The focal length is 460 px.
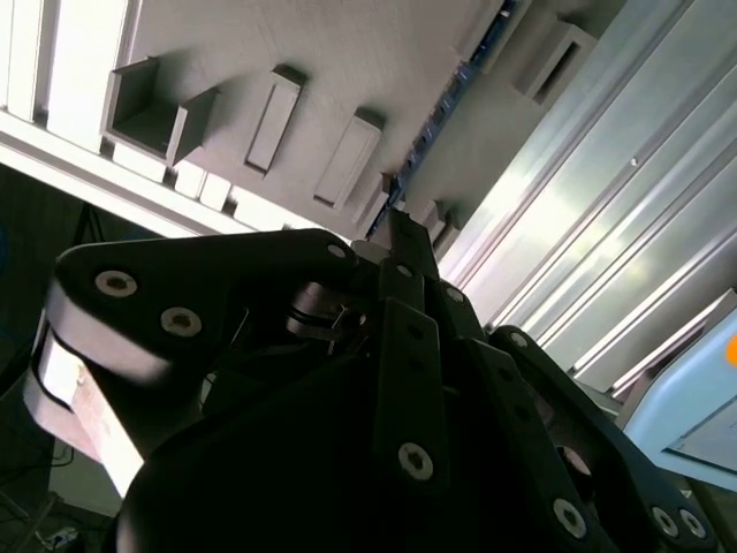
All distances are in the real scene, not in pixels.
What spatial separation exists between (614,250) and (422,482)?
0.901ft

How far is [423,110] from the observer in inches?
9.60

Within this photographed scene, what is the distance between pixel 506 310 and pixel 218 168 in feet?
0.699

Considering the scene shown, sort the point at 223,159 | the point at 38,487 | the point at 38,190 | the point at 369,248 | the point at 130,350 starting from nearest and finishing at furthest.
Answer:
the point at 130,350, the point at 369,248, the point at 223,159, the point at 38,190, the point at 38,487

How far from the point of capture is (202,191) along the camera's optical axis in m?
0.288

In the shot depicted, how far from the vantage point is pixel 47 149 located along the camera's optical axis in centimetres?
27.9

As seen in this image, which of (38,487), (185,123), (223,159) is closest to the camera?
(185,123)

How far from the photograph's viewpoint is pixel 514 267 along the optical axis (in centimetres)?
30.2

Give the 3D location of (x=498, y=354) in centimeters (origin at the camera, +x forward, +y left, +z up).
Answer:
(10.4, -3.0, -1.9)

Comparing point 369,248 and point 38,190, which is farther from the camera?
point 38,190

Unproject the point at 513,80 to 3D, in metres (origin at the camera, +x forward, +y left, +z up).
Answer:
(0.233, -0.075, 0.099)

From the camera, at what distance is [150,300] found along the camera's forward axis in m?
0.077

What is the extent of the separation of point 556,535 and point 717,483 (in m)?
0.397

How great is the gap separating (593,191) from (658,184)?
0.036 meters

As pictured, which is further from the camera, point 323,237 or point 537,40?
point 537,40

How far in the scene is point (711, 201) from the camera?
0.875ft

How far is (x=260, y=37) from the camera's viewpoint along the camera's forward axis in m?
0.230

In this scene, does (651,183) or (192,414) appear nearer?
(192,414)

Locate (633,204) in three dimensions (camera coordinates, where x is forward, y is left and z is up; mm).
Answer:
(272, -160, 41)

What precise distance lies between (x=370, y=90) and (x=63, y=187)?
8.19 inches

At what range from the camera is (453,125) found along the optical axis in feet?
0.812

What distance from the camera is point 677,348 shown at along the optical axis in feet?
1.078

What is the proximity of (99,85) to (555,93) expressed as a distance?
24.5 centimetres
